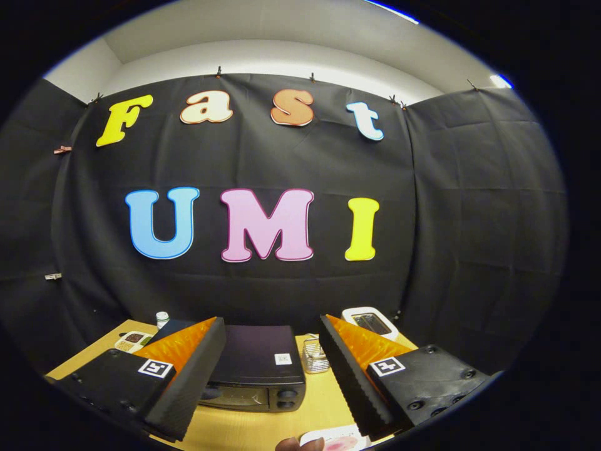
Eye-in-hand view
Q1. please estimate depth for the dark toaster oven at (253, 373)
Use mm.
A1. Its depth is about 257 mm.

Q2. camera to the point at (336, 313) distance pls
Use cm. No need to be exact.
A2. I'd say 85 cm.

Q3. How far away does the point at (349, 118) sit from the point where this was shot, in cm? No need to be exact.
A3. Estimated at 93 cm.

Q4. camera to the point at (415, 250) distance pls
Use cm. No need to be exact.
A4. Somewhere near 99 cm.

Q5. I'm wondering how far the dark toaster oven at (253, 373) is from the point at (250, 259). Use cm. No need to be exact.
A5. Roughly 54 cm in a straight line.

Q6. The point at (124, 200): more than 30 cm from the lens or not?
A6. Yes

